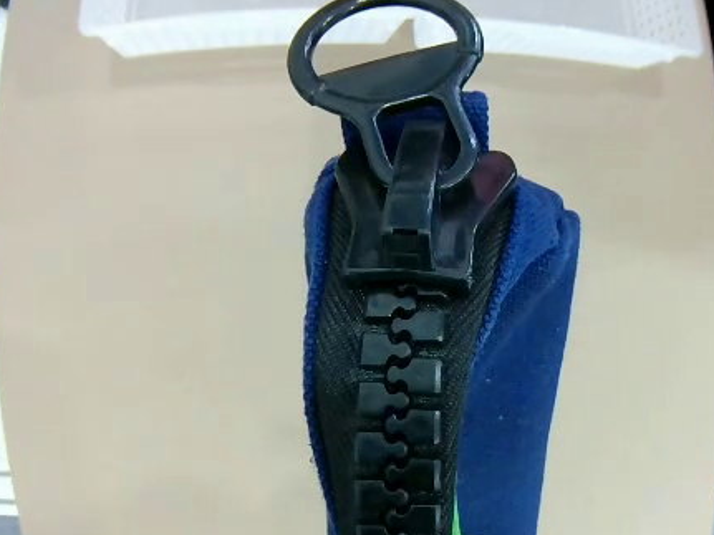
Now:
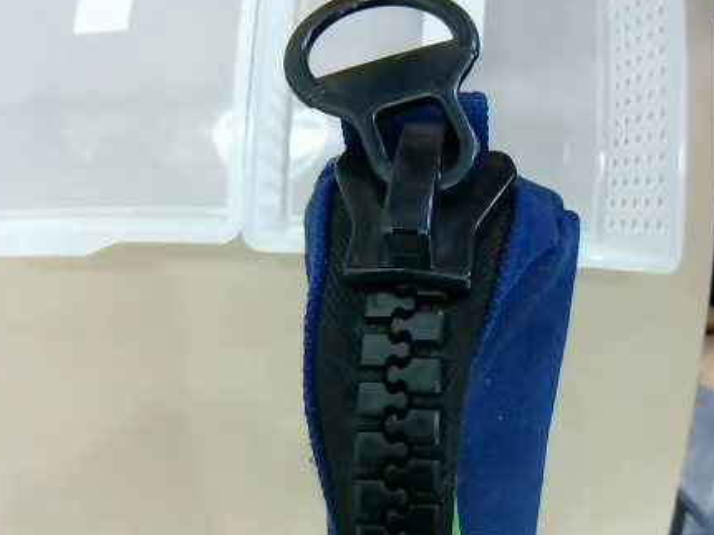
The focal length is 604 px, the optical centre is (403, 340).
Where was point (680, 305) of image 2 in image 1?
[700, 108]
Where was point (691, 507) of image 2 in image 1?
hidden
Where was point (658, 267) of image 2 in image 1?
[688, 41]
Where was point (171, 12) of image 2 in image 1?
out of view
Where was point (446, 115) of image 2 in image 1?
on the gripper
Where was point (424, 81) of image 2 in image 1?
on the gripper
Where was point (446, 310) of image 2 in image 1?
on the gripper
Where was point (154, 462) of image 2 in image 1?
hidden
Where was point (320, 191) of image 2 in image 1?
on the gripper
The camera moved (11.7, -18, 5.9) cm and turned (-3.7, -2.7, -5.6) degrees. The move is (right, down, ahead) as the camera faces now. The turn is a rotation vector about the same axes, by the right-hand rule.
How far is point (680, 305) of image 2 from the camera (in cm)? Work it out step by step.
Same point in image 1: (700, 108)
Lens distortion: too large to triangulate
Estimated depth ≈ 36.8 cm
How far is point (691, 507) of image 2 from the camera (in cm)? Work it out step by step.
Same point in image 1: hidden, so can't triangulate
Estimated depth ≈ 120.5 cm
